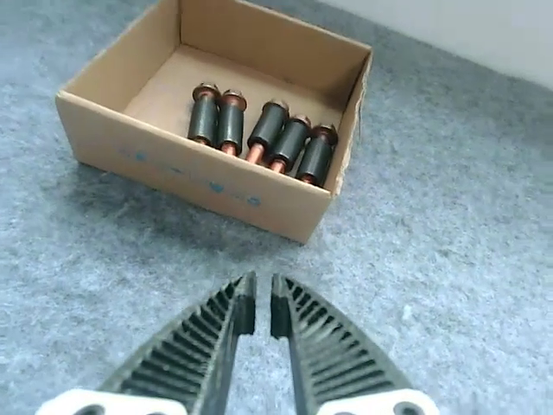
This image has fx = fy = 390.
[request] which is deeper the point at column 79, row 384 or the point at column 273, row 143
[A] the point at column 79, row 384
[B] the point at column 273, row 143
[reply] B
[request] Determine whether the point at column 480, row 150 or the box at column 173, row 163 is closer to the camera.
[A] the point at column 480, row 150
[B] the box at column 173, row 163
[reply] B
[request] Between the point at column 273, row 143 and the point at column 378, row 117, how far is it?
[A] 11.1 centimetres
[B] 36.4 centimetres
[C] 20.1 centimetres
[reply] A
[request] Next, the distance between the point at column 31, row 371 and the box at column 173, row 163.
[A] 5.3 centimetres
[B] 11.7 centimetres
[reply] B
